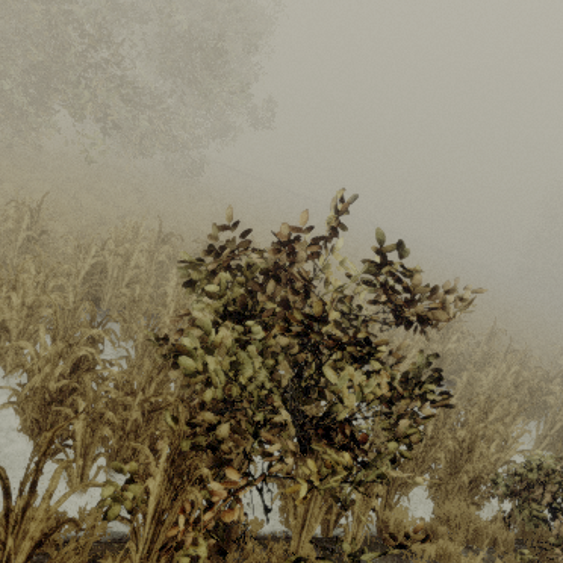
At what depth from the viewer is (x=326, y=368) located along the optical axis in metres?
4.27

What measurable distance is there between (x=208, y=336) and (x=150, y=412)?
2.43 metres

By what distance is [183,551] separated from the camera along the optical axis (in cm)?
388

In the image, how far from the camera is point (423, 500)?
310 inches

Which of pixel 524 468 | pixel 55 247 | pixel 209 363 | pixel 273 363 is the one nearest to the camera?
pixel 209 363

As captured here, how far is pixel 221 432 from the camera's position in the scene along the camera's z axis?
3856mm

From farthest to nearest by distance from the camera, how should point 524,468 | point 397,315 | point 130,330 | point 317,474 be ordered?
point 130,330 → point 524,468 → point 397,315 → point 317,474

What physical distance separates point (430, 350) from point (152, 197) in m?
14.3

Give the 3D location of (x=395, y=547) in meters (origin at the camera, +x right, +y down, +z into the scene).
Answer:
(1.05, 2.44, 4.10)

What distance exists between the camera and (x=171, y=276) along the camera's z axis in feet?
32.1

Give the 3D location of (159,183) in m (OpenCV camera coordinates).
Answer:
(-6.08, -4.65, 25.52)

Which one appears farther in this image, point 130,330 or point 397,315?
point 130,330

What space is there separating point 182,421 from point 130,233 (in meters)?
7.96

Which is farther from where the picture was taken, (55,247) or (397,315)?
(55,247)

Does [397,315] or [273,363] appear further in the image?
[397,315]

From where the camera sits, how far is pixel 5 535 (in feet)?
9.65

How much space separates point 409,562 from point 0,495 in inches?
194

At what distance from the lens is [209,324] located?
3728 mm

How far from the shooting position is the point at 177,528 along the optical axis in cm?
346

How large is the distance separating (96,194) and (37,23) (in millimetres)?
5089

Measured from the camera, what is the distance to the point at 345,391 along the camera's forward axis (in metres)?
4.47
